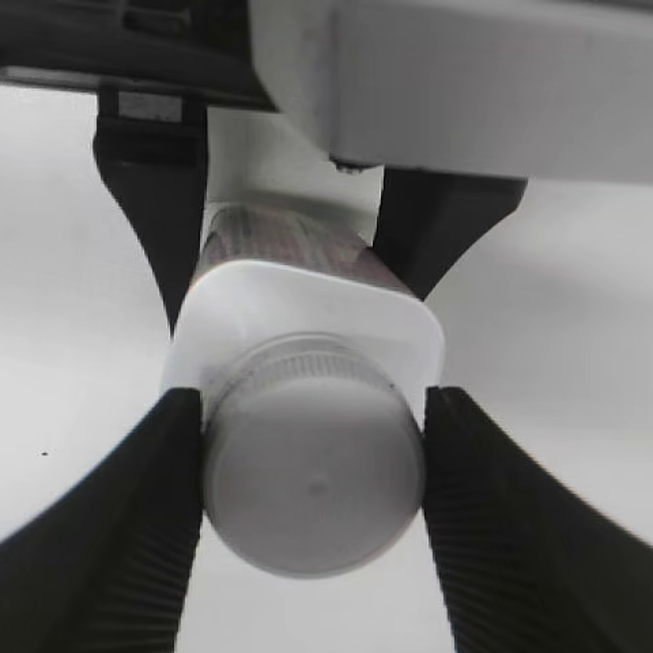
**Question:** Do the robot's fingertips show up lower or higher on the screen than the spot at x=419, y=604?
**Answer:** Higher

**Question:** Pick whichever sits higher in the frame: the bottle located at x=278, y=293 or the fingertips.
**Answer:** The bottle located at x=278, y=293

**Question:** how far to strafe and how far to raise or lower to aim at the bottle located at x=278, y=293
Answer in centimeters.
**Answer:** Left 0.7 centimetres / up 2.2 centimetres

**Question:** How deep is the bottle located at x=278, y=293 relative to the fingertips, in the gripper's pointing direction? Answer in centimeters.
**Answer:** Roughly 1.7 centimetres

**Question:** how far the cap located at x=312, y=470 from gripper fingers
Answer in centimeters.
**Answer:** Roughly 1.4 centimetres

